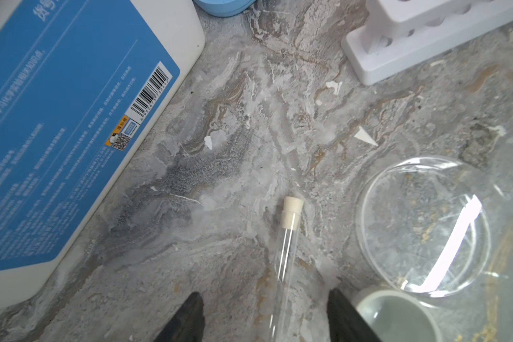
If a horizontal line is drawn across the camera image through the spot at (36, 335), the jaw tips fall above it.
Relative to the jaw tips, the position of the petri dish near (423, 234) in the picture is higher.
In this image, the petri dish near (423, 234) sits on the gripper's right.
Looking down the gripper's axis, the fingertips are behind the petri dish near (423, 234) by 0.06m.
